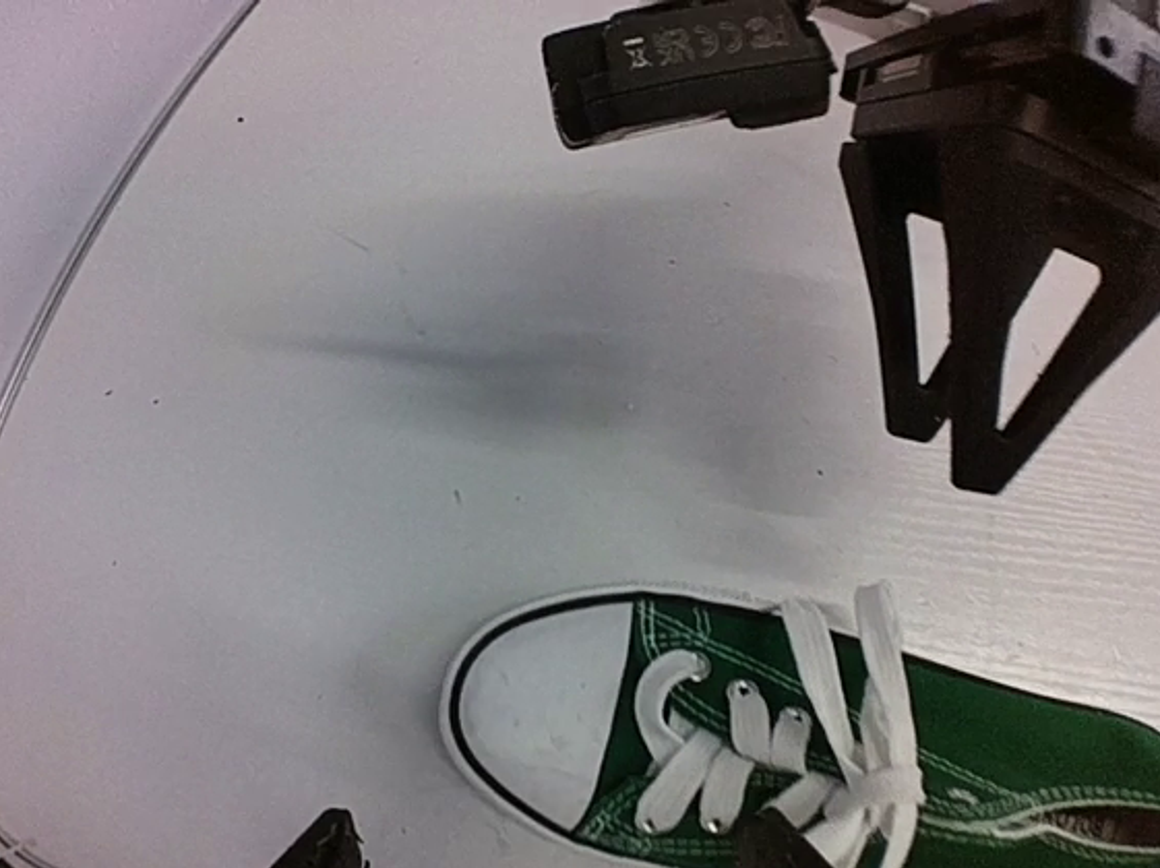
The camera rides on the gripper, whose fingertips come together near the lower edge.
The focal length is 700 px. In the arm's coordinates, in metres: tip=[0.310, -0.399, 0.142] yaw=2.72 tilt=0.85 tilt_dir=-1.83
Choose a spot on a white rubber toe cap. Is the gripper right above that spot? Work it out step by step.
White rubber toe cap: at (532, 687)
Going straight down, the gripper lands at: (625, 800)
Offset right in the picture ≈ -0.027 m
Offset up in the picture ≈ 0.034 m
Picture right, in the arm's axes = (cos(yaw), sin(yaw)) = (cos(2.72), sin(2.72)) = (-0.912, 0.409)
Picture up, in the arm's axes = (-sin(yaw), cos(yaw)) = (-0.409, -0.912)
Move = offset right × picture right + offset up × picture up = -0.027 × (-0.912, 0.409) + 0.034 × (-0.409, -0.912) = (0.011, -0.042) m
Goal = tip + move = (0.310, -0.399) + (0.011, -0.042) = (0.321, -0.441) m
Distance to move = √(0.011² + (-0.042)²) = 0.043 m
Lined up (within 0.02 m)? 0.043 ≥ 0.02, so no
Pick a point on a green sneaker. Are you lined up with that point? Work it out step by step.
Green sneaker: at (629, 722)
Going straight down, the gripper lands at: (625, 800)
Offset right in the picture ≈ 0.001 m
Offset up in the picture ≈ 0.022 m
Picture right, in the arm's axes = (cos(yaw), sin(yaw)) = (cos(2.72), sin(2.72)) = (-0.912, 0.409)
Picture up, in the arm's axes = (-sin(yaw), cos(yaw)) = (-0.409, -0.912)
Move = offset right × picture right + offset up × picture up = 0.001 × (-0.912, 0.409) + 0.022 × (-0.409, -0.912) = (-0.010, -0.020) m
Goal = tip + move = (0.310, -0.399) + (-0.010, -0.020) = (0.300, -0.419) m
Distance to move = √((-0.010)² + (-0.020)²) = 0.022 m
Lined up (within 0.02 m)? 0.022 ≥ 0.02, so no
